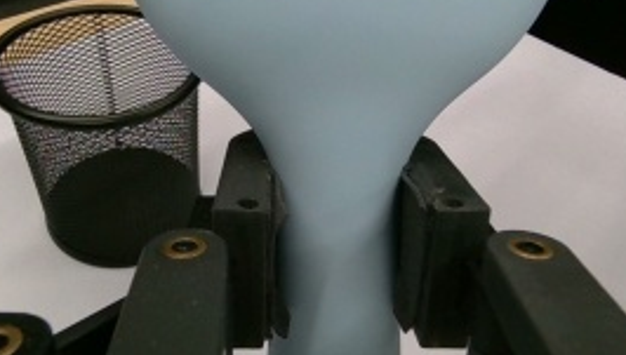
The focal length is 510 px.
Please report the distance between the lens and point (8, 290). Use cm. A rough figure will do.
Estimated at 24 centimeters.
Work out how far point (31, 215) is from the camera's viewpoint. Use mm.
I'd estimate 271 millimeters.
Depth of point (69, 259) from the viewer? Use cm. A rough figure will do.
Close to 26 centimeters.
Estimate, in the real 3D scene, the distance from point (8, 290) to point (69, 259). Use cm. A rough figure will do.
I get 3 centimeters.
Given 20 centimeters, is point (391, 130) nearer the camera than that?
yes
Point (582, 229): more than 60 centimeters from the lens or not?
no
